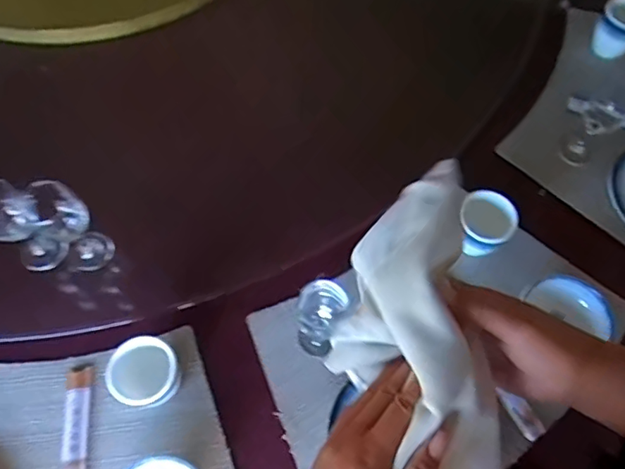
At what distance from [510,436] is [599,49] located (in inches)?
25.86

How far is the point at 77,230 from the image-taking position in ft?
2.063

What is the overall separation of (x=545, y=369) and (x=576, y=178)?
571 mm

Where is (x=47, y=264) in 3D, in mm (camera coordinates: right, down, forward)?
(-346, 40, 710)

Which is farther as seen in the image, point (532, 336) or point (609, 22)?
point (609, 22)

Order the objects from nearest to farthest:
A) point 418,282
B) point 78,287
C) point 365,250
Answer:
1. point 418,282
2. point 365,250
3. point 78,287

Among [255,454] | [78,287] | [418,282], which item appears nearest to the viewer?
[418,282]

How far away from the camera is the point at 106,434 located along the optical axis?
63.1cm

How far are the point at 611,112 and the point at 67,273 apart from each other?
0.793 m

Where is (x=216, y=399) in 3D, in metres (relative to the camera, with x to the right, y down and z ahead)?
(-0.115, 0.198, 0.648)

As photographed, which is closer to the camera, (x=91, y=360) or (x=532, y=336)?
(x=532, y=336)

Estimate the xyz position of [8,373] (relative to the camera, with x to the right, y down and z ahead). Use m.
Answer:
(-0.371, 0.169, 0.663)

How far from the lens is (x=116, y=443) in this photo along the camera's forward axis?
0.628 m

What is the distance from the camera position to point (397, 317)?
0.329m

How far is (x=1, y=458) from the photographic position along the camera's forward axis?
622 mm

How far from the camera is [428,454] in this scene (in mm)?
317

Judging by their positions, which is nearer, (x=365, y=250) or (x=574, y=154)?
(x=365, y=250)

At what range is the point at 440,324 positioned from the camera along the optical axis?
0.323m

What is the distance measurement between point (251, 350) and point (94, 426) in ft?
0.655

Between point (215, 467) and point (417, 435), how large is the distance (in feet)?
1.243

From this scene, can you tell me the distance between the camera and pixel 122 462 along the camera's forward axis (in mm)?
620

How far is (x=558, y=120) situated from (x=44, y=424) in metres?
0.859

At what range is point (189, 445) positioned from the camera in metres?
0.627
